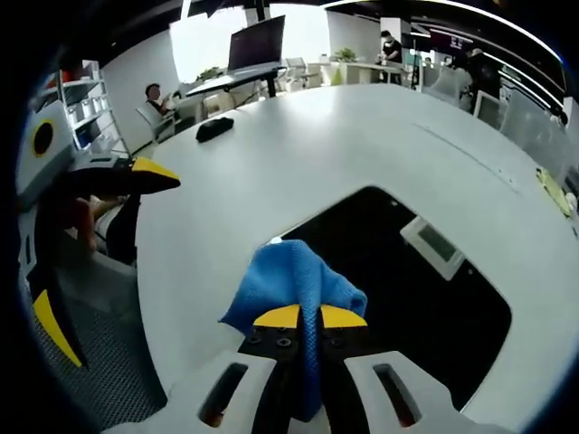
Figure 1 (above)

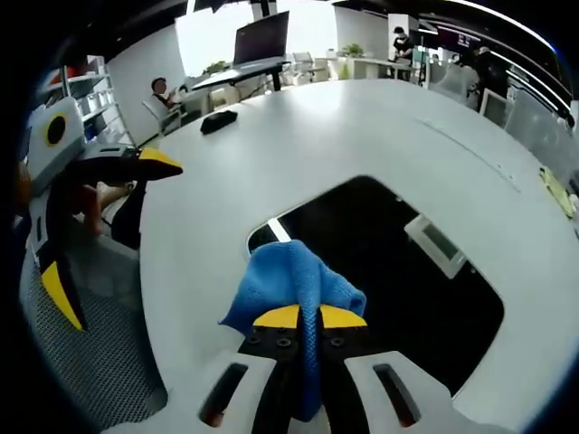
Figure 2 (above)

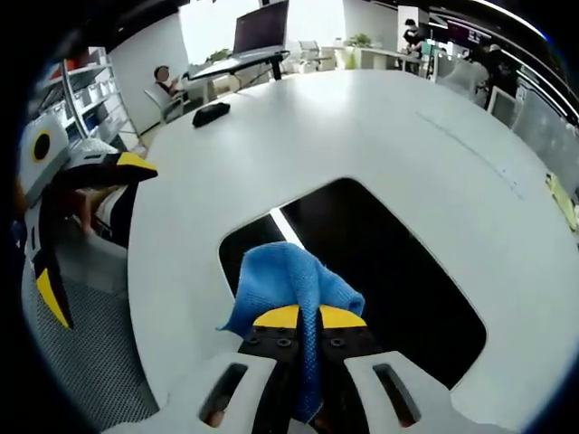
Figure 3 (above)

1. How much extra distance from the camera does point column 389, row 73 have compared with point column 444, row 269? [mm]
~473 millimeters.
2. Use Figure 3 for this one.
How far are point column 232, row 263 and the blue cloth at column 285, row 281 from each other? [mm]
~59 millimeters.
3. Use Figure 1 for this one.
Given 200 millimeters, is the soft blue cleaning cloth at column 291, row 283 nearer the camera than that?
Yep.
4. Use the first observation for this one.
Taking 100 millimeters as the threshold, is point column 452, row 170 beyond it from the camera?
Yep.
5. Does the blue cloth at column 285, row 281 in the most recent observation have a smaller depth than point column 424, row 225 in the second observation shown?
Yep.
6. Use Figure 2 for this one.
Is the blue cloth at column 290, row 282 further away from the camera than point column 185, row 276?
Nope.
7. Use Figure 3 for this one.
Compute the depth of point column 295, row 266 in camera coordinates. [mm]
~122 millimeters.
